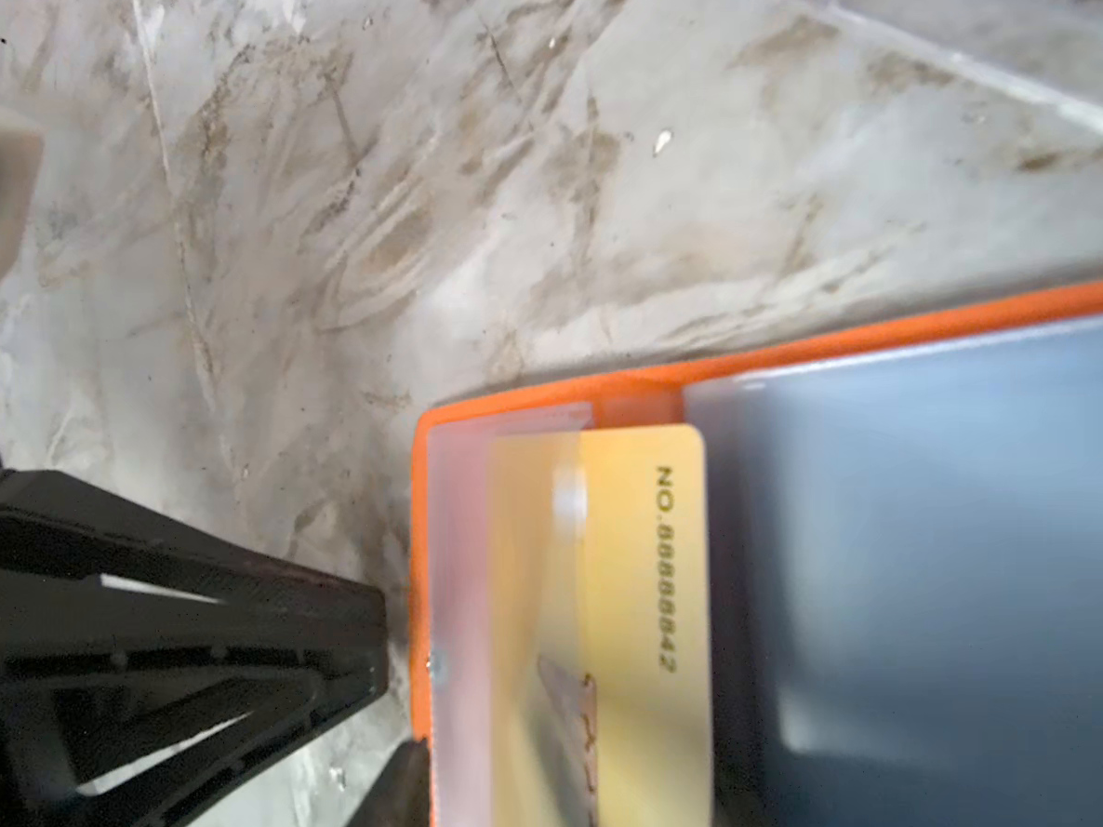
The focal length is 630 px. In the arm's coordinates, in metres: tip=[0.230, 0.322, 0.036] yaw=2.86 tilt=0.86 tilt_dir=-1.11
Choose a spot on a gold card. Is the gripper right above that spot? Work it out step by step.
Gold card: pixel (630, 586)
Going straight down, the gripper lands at: (561, 768)
Error right in the image ≈ 0.015 m
Error up in the image ≈ 0.027 m
Image right, in the arm's axes = (cos(yaw), sin(yaw)) = (cos(2.86), sin(2.86)) = (-0.961, 0.278)
Image up, in the arm's axes = (-sin(yaw), cos(yaw)) = (-0.278, -0.961)
Move = error right * image right + error up * image up = 0.015 * (-0.961, 0.278) + 0.027 * (-0.278, -0.961) = (-0.022, -0.022) m
Goal = tip + move = (0.230, 0.322) + (-0.022, -0.022) = (0.208, 0.300) m
Distance to move = sqrt((-0.022)^2 + (-0.022)^2) = 0.031 m
Lined up (within 0.02 m)? 0.031 >= 0.02, so no
